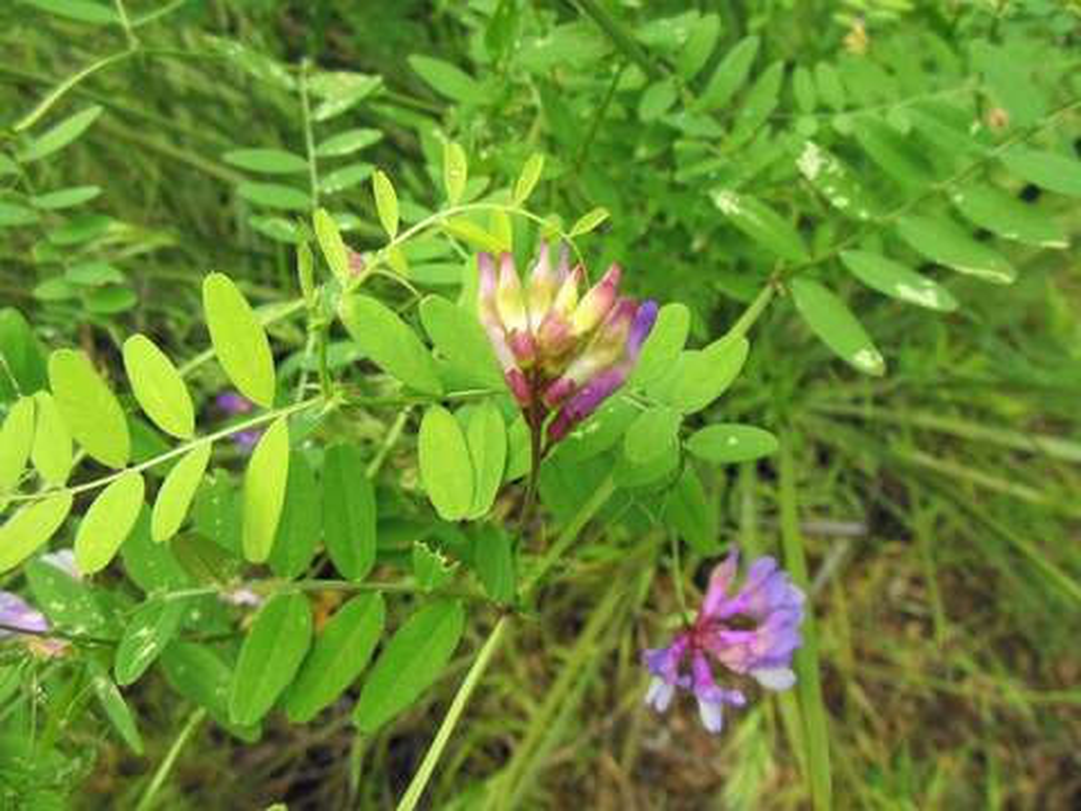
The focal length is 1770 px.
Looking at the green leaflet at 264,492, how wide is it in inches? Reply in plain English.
0.2 in
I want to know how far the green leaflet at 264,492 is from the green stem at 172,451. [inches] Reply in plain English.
That's roughly 0.8 in.
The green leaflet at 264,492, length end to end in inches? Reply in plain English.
I'd say 0.8 in.
